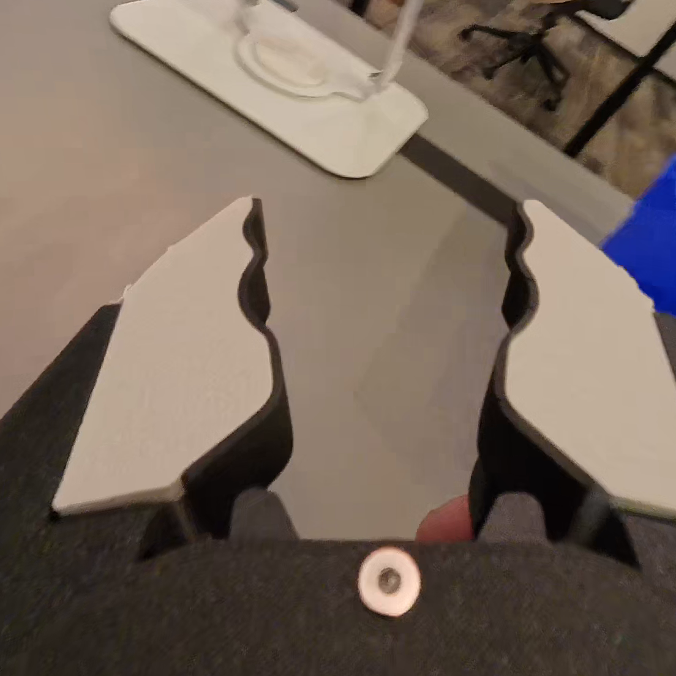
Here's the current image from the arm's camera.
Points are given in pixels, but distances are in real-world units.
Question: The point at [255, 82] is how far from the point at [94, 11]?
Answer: 12.2 centimeters

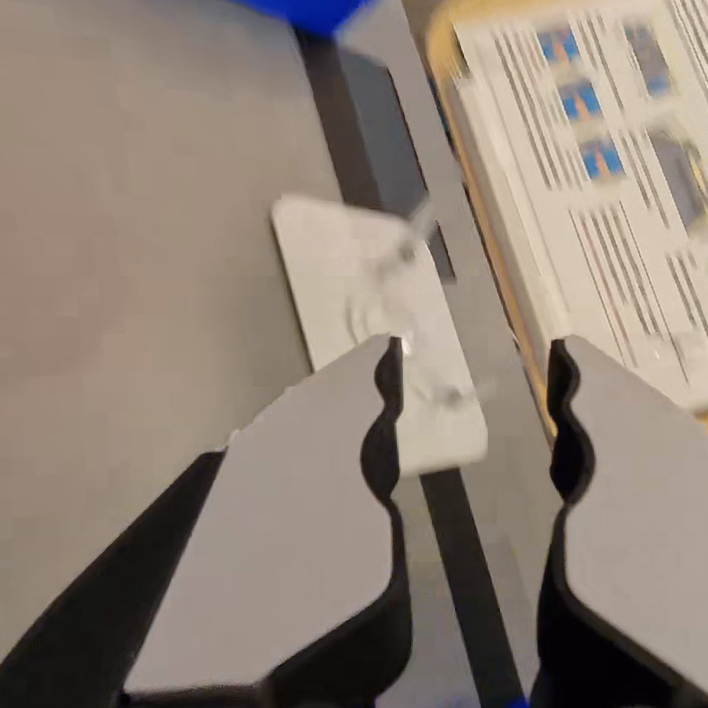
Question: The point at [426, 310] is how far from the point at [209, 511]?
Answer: 47.9 centimeters

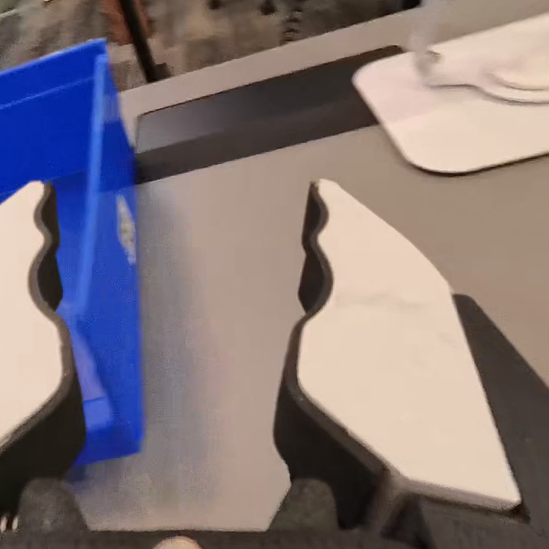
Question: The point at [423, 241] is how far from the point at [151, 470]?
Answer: 19.4 centimeters

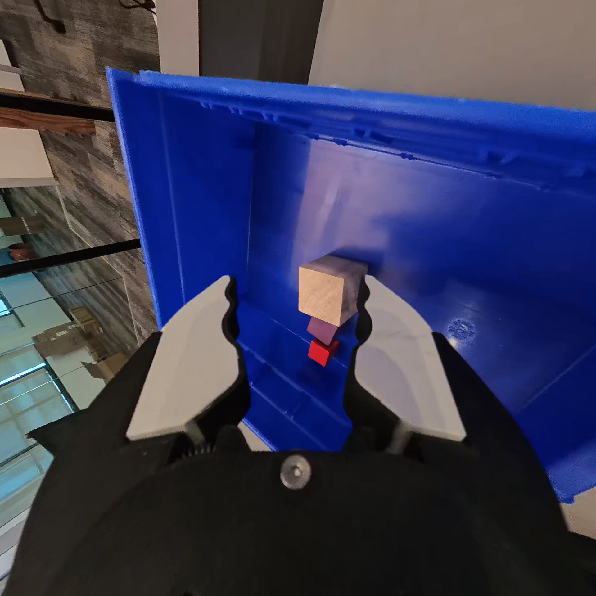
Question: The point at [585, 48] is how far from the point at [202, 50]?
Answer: 25.4 centimeters

